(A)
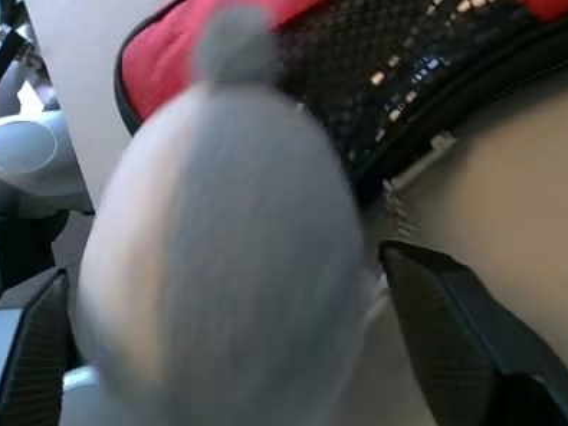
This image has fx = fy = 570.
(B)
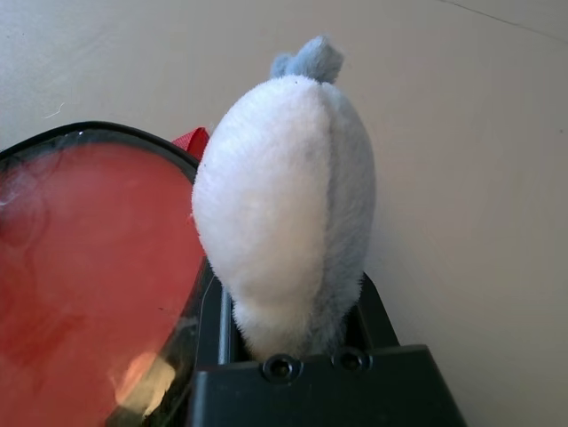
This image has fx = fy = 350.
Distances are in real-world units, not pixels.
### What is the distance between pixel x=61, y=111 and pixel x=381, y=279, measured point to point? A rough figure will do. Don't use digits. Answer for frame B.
twenty-four centimetres

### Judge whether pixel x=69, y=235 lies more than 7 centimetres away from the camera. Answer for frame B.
yes

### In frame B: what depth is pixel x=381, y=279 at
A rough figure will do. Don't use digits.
eighteen centimetres

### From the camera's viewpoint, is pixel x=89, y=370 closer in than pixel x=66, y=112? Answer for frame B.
yes

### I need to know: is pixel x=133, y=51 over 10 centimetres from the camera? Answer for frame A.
yes

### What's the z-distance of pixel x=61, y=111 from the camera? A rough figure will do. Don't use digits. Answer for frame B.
twenty-four centimetres

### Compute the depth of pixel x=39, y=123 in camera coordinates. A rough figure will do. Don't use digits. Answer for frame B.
twenty-four centimetres

